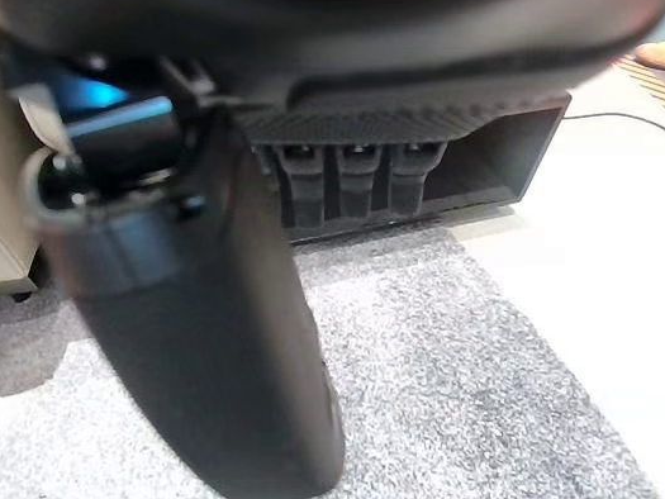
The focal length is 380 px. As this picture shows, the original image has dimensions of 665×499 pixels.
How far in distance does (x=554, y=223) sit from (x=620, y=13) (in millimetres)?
696

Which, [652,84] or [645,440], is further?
[652,84]

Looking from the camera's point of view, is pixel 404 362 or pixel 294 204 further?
pixel 404 362

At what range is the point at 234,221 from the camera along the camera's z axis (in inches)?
2.39

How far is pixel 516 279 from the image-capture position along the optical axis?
57.3 centimetres

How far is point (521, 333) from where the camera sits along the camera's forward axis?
0.507 meters

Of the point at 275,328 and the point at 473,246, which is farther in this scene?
the point at 473,246

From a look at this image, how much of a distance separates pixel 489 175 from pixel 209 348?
689 mm

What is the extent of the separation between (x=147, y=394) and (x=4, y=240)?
489 millimetres

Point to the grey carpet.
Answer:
[474, 376]

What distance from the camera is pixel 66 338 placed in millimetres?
491

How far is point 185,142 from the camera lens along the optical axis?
5.8 centimetres

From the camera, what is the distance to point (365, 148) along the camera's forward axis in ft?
0.349

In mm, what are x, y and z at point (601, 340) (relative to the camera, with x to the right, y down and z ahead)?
(344, 116, 503)

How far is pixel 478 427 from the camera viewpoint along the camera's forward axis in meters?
0.423

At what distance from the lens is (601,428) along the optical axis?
424mm

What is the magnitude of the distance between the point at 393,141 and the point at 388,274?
502 mm

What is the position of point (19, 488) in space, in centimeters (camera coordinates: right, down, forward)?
(-31.2, 23.8, 36.8)
